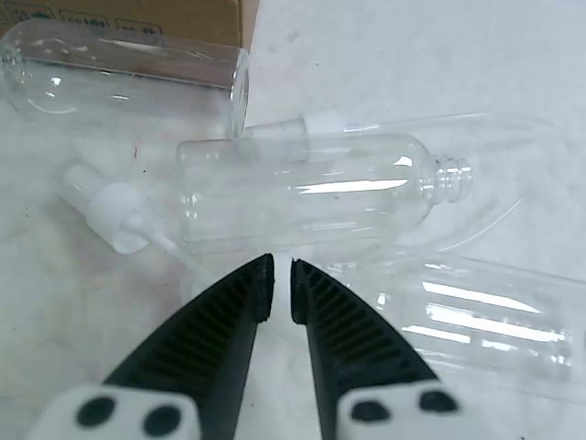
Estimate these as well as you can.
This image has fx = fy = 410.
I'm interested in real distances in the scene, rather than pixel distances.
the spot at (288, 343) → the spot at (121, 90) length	14 centimeters
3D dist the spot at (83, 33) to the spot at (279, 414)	18 centimeters
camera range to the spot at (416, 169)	20 centimeters
